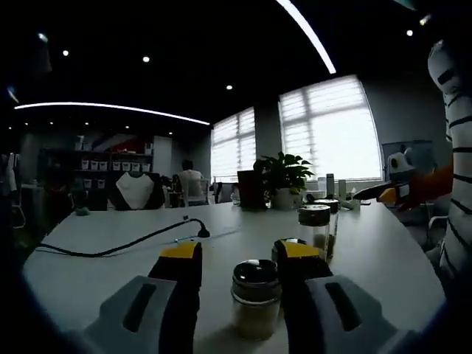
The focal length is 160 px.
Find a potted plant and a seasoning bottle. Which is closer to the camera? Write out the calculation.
Potted plant: pixel (285, 172), depth ≈ 94.7 cm
Seasoning bottle: pixel (313, 217), depth ≈ 20.6 cm
Compare the depths: 20.6 < 94.7
Closer: seasoning bottle
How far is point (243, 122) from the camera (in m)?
3.638
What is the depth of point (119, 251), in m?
0.246
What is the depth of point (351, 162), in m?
1.933
